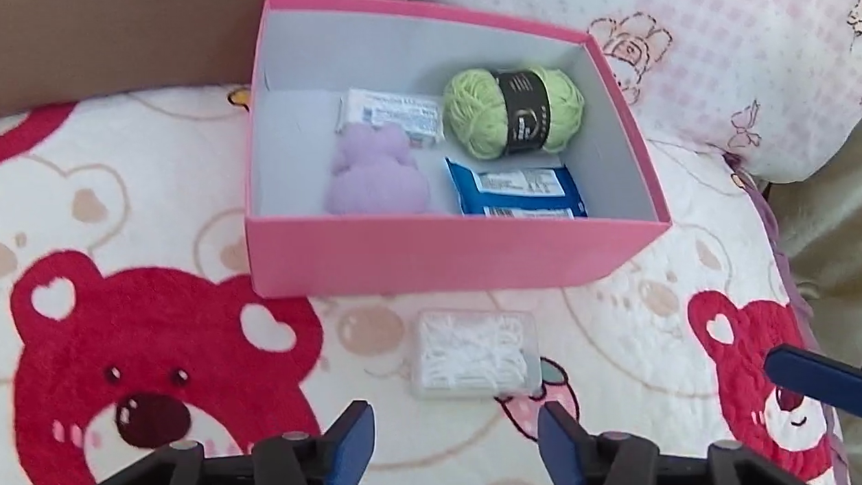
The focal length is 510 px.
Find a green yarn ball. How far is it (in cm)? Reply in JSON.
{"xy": [515, 110], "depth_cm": 39.9}
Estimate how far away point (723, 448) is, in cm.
9.1
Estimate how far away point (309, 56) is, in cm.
38.4
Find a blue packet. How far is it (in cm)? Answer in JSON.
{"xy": [515, 189], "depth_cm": 41.8}
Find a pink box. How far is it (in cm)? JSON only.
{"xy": [419, 261], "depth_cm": 32.8}
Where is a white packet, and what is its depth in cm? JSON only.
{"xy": [388, 114], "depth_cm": 41.0}
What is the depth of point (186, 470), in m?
0.081
